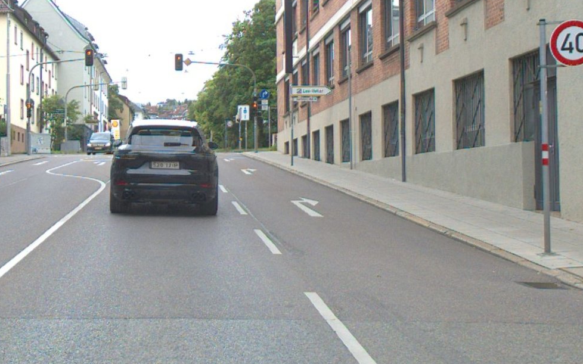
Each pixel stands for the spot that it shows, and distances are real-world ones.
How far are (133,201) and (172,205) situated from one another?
0.70m

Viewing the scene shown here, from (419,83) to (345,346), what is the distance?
65.9 ft

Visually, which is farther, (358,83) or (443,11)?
(358,83)

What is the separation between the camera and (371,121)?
1319 inches

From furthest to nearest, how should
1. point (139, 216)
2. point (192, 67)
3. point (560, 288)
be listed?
point (192, 67)
point (139, 216)
point (560, 288)

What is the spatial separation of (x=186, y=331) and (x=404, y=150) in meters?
21.1

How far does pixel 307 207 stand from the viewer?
2083 cm

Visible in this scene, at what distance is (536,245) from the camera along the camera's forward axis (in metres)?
13.8

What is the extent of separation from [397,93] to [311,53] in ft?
60.2

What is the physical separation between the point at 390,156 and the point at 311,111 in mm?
16807

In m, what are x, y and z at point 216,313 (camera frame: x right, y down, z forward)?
(-0.64, 1.06, 8.21)

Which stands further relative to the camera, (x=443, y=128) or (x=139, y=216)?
(x=443, y=128)

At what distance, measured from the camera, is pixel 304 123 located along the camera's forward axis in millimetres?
49802

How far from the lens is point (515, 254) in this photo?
43.6ft

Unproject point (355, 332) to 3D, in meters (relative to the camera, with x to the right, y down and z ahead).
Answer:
(0.49, 1.11, 7.61)

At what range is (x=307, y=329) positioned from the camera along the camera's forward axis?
7.64m

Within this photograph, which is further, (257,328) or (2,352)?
(257,328)

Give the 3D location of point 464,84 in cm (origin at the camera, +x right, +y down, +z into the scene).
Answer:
(407, -221, 2318)

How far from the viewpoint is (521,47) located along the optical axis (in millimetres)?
18999

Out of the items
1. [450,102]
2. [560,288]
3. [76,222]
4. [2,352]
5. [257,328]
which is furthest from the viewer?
[450,102]

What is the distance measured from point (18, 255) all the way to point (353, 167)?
2492 cm

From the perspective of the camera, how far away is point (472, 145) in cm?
2253

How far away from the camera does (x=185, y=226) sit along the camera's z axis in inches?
608
